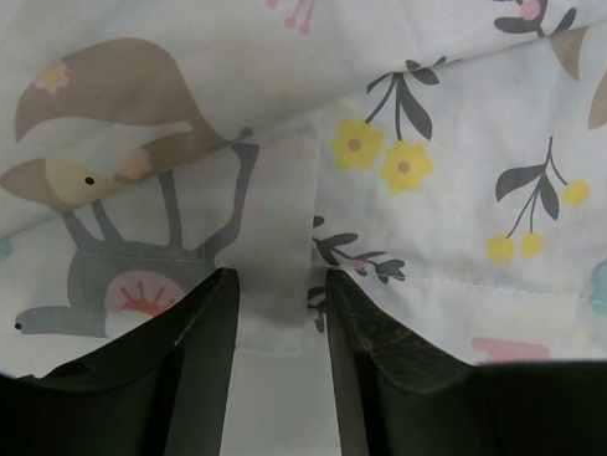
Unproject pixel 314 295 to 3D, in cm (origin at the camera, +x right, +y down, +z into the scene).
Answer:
(0.3, 2.1, 15.1)

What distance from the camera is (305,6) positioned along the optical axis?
0.392ft

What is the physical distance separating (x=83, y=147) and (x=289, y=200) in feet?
0.184

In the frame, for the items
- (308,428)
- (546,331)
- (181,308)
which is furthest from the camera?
(308,428)

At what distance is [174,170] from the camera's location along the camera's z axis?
0.460ft

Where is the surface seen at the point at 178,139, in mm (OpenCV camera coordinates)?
(-32, -22, 123)

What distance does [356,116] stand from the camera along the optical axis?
13.0 centimetres

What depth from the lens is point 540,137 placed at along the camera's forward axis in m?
0.129

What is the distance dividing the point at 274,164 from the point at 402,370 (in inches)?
3.09

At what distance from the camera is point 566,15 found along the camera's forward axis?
4.44 inches

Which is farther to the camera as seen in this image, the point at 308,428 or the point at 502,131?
the point at 308,428

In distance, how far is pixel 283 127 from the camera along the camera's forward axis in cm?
13.3

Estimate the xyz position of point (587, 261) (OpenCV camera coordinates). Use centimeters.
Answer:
(8.2, 1.0, 14.0)

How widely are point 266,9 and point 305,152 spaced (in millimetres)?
38

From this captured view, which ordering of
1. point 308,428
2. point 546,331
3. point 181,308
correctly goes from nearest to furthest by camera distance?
point 181,308, point 546,331, point 308,428

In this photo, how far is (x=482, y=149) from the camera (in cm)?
13.1

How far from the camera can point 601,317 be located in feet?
0.480

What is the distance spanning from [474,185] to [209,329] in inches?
3.21

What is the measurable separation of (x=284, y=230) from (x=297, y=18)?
58 mm

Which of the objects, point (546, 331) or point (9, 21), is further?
point (546, 331)

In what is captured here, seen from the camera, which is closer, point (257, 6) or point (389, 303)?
point (257, 6)

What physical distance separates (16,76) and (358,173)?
92 mm

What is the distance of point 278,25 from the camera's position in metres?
0.121
